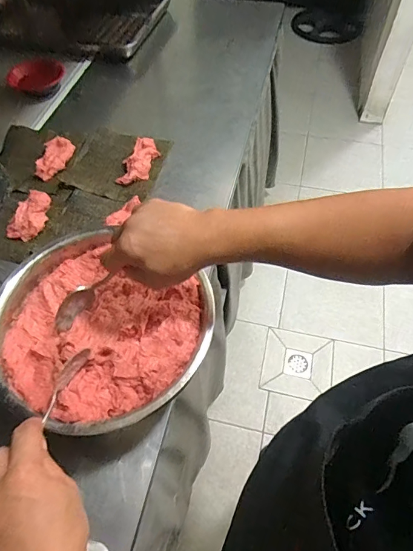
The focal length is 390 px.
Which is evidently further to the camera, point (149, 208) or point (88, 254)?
point (88, 254)

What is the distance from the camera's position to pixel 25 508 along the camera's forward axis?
286mm

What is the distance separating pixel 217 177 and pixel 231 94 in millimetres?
367

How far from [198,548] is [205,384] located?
537 millimetres

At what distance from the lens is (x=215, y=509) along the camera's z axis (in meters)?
1.172

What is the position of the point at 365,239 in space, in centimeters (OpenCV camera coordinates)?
(15.0, -3.4, 36.5)

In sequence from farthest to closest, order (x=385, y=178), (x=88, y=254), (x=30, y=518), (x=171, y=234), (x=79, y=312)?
(x=385, y=178) > (x=88, y=254) > (x=79, y=312) > (x=171, y=234) > (x=30, y=518)

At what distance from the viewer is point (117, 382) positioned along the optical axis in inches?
17.42

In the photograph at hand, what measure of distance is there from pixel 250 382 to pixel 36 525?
1.155m

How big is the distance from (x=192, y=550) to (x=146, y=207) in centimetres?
109.5

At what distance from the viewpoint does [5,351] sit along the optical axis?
0.497m

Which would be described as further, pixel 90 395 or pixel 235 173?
pixel 235 173

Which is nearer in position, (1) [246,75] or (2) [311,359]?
(1) [246,75]

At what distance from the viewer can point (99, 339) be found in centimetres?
48.5

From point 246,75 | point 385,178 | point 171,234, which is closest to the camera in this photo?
point 171,234

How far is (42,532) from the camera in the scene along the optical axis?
0.930 feet

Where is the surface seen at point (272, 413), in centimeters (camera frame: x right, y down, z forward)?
(22.5, 47.3, 132.6)

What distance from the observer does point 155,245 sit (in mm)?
396

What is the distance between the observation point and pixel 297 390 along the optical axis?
136.4 cm

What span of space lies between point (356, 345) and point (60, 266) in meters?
1.216

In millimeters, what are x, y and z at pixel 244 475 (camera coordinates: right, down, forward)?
(122, 634, 1224)

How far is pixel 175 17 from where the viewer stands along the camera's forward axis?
119.0cm

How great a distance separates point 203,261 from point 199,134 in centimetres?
58.6
